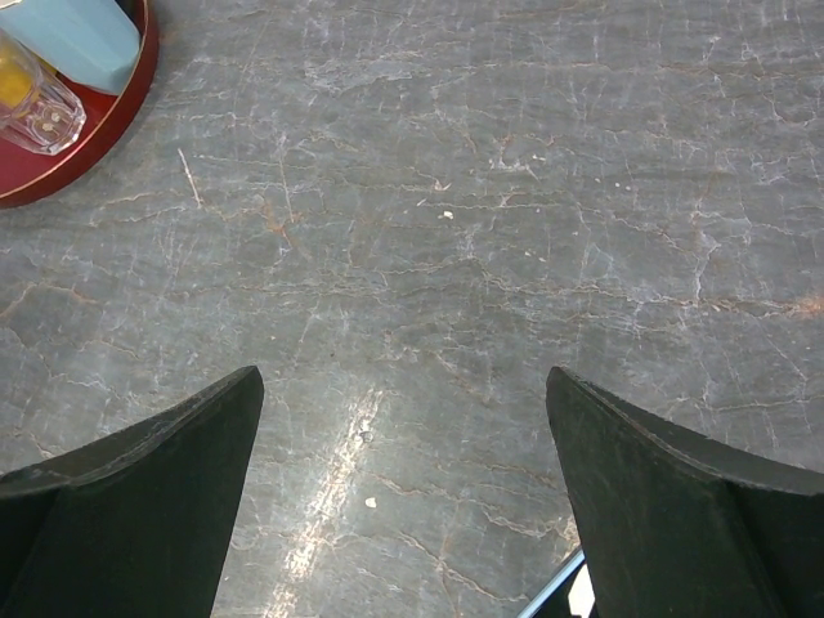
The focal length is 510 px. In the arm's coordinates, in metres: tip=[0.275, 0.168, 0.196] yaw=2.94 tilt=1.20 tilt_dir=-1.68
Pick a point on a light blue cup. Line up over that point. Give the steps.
Light blue cup: pixel (86, 39)
Where the gripper would land: (474, 432)
Gap right in the picture: about -0.291 m
Gap up in the picture: about 0.313 m
Picture right, in the arm's axes = (cos(yaw), sin(yaw)) = (cos(2.94), sin(2.94)) = (-0.980, 0.200)
Picture up, in the arm's axes = (-sin(yaw), cos(yaw)) = (-0.200, -0.980)
Move = gap right * picture right + gap up * picture up = -0.291 * (-0.980, 0.200) + 0.313 * (-0.200, -0.980) = (0.223, -0.365) m
Target = tip + move = (0.275, 0.168) + (0.223, -0.365) = (0.498, -0.197) m
Distance to move = sqrt(0.223^2 + (-0.365)^2) = 0.428 m
Lined up before moving (within 0.02 m)? 0.428 >= 0.02, so no
